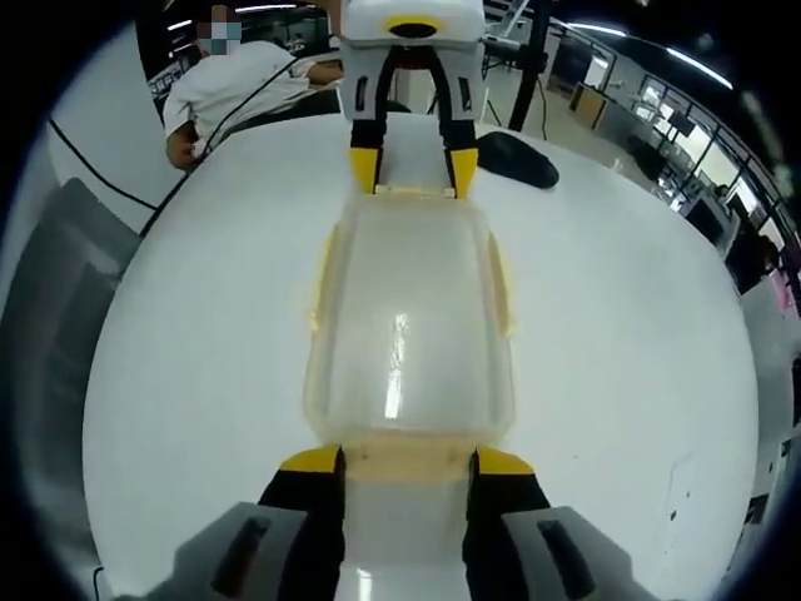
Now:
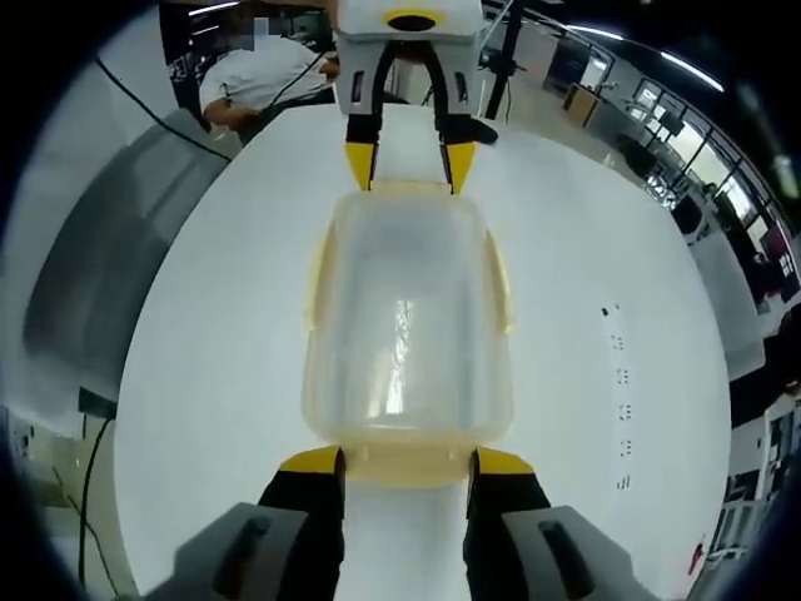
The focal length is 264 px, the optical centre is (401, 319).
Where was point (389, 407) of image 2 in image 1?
moved
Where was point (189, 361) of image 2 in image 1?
out of view
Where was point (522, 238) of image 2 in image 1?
[610, 445]
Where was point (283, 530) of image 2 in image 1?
on the gripper
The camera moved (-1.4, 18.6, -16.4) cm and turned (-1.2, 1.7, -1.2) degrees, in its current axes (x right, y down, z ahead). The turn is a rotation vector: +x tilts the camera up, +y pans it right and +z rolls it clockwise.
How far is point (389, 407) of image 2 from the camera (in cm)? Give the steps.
Match in image 1: it moved, so can't triangulate
Depth ≈ 19.3 cm
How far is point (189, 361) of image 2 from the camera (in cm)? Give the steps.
Match in image 1: out of view, so can't triangulate
Depth ≈ 20.1 cm
